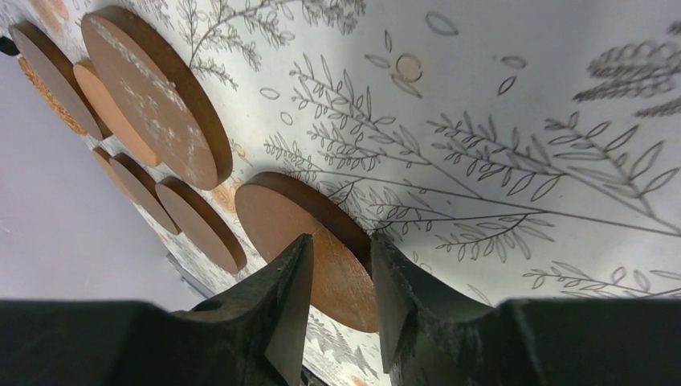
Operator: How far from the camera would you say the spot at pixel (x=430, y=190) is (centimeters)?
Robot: 11.2 cm.
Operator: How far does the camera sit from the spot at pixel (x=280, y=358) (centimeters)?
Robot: 7.5 cm.
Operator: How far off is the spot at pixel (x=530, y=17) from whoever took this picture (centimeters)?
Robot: 6.6 cm.
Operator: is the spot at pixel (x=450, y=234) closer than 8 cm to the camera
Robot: Nope.
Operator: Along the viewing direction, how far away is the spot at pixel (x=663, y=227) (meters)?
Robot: 0.074 m.
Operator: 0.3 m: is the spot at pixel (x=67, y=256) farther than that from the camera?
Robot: Yep.
